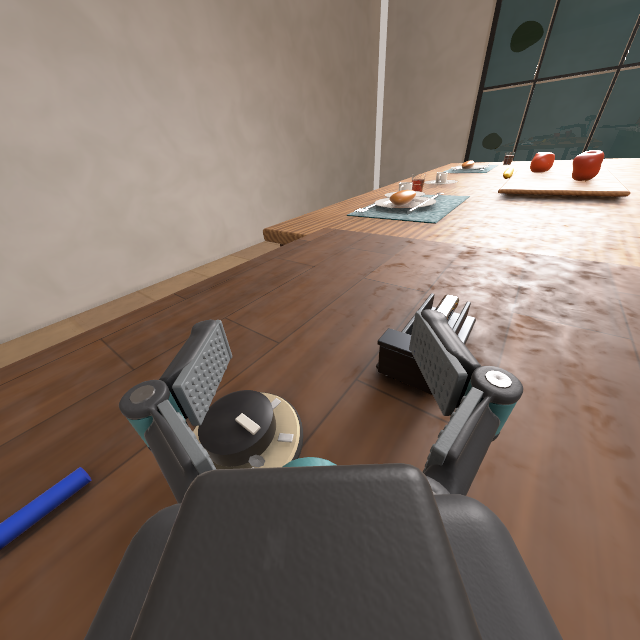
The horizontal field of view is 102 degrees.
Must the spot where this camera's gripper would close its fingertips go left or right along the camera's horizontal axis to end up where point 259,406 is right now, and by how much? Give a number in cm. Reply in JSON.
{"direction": "left", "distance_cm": 5.5}

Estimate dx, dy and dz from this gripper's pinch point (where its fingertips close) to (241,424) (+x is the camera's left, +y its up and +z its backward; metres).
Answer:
(0.066, -0.081, -0.083)

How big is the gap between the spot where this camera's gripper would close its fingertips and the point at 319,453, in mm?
155

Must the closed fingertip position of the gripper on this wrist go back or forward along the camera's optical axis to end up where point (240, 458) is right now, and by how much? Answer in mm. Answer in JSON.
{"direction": "forward", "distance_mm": 76}

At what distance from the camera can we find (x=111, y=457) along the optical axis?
250 millimetres

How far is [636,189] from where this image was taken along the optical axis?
50.95 inches

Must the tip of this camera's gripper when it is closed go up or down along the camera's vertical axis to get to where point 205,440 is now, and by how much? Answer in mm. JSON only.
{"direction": "down", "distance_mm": 93}

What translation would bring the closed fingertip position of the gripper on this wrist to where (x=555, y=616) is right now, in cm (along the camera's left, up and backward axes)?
(-13.7, -16.4, -1.4)

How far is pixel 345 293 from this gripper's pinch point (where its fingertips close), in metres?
0.36

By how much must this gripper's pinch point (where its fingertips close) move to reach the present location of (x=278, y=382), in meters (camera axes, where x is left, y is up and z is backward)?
(0.050, -0.069, -0.179)

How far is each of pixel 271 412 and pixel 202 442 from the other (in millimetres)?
60

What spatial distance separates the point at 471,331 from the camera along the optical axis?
0.37 m

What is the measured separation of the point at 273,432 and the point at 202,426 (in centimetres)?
6.2

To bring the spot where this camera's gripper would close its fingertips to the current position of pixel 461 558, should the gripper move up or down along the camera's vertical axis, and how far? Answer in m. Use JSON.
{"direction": "down", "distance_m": 0.031}

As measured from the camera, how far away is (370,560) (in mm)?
26

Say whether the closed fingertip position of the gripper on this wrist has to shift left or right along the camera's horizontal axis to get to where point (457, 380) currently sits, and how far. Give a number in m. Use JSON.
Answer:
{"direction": "right", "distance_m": 0.050}

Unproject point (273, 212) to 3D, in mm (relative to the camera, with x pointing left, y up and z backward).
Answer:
(648, 1497, -3608)

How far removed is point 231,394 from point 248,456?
61 millimetres

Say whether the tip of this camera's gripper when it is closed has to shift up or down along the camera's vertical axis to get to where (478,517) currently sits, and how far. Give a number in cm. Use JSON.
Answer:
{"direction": "down", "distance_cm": 2.8}

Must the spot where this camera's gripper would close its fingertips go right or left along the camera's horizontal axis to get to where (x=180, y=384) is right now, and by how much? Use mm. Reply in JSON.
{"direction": "left", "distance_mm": 50}
